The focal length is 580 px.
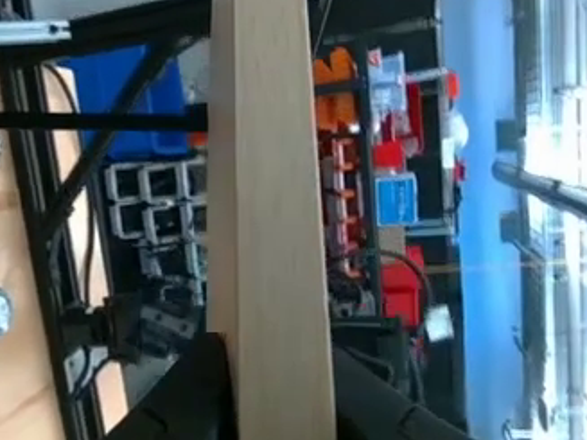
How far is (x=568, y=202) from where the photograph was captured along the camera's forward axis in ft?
12.399

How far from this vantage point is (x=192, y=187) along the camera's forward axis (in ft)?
7.584

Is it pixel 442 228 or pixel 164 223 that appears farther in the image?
pixel 442 228

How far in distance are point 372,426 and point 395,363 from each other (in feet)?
1.331

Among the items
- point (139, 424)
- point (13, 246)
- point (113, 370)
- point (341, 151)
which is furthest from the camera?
point (341, 151)

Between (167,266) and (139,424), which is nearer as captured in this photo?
(139,424)

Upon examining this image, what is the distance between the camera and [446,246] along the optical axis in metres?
4.995

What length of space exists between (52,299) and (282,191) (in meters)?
0.713

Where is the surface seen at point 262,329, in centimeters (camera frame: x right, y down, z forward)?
(-0.4, 1.4, 7.6)

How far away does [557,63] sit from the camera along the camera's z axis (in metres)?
4.591

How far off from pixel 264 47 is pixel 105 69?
7.458 feet

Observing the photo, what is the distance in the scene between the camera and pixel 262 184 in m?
0.086

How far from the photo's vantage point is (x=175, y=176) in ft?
7.597

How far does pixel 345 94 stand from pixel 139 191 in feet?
3.310

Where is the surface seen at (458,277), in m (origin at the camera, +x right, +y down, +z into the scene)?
(1.344, 0.487, 5.105)

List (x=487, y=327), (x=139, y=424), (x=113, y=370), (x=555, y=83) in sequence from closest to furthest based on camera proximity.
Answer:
1. (x=139, y=424)
2. (x=113, y=370)
3. (x=555, y=83)
4. (x=487, y=327)

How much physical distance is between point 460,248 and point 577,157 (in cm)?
112.8

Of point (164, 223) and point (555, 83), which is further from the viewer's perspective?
point (555, 83)

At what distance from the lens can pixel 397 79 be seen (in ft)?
9.026

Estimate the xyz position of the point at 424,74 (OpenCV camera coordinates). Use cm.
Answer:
(89.5, -101.7, 437.2)

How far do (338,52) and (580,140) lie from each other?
240.5cm

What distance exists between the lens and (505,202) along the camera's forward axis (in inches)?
199.60

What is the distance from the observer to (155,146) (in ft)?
7.539
